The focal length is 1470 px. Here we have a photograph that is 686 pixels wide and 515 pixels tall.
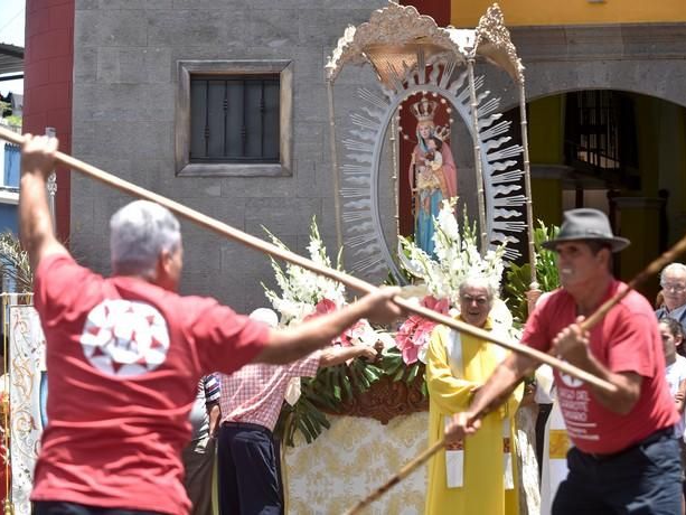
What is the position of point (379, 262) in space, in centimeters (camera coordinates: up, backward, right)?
(-4, -1211, 30)

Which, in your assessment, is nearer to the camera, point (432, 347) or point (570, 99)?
point (432, 347)

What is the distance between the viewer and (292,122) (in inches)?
545

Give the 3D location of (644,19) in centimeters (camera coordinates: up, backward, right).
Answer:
(229, -1417, 290)

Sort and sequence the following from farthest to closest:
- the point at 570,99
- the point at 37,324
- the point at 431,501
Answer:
1. the point at 570,99
2. the point at 37,324
3. the point at 431,501

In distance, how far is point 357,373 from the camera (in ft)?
33.7

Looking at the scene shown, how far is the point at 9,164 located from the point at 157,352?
25.8m

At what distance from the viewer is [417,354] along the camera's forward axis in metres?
10.0

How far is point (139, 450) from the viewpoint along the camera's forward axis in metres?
4.80

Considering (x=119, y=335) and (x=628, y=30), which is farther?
(x=628, y=30)

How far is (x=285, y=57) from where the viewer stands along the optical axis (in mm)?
13790

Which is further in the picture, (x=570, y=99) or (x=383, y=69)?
(x=570, y=99)

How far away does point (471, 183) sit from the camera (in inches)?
536

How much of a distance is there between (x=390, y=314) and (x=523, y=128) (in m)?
6.61

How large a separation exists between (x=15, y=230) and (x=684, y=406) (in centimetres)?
1843

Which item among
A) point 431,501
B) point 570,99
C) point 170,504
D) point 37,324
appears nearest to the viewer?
point 170,504

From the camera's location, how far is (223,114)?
1413 cm

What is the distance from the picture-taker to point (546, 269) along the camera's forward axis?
37.3ft

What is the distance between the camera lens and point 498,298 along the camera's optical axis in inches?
409

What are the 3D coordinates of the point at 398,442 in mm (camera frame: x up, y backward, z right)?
(-1297, -10296, 392)

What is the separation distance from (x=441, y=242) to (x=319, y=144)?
3812mm

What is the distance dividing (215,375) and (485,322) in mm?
2124

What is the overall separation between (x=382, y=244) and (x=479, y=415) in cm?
595
